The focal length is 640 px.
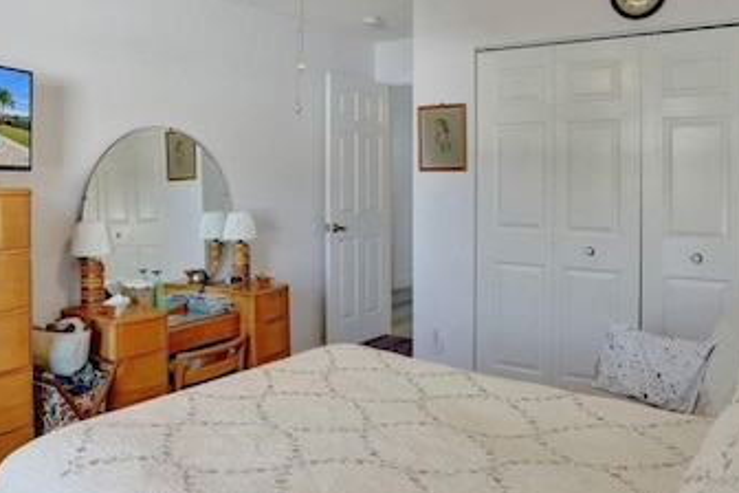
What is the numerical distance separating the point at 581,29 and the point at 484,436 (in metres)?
2.69

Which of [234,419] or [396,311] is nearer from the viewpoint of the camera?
[234,419]

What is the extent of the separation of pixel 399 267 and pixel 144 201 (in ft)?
12.6

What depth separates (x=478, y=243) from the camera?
4.08 m

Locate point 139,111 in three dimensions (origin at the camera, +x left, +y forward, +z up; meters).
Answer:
(1.33, 3.59, 0.79)

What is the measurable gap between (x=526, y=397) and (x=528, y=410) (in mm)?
106

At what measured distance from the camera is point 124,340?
313cm

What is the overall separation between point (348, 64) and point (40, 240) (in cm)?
279

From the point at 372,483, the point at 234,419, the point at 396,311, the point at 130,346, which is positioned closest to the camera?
the point at 372,483

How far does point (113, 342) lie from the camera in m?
3.10

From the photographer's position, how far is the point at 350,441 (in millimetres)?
1693

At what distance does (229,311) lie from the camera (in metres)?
3.95

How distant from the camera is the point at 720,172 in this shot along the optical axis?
3.37 m

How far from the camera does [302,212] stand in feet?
15.5

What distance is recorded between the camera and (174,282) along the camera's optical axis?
12.6ft

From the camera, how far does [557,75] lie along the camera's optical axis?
3725mm

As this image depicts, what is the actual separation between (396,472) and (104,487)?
0.64 metres

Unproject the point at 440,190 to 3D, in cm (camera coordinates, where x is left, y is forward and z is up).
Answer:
(-46, 418, 38)

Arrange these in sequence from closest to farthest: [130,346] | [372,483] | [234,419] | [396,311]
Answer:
[372,483] → [234,419] → [130,346] → [396,311]

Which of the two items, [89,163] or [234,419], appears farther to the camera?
[89,163]

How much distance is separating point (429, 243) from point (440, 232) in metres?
0.11

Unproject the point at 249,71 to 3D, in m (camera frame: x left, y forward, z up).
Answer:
(0.82, 4.23, 1.20)
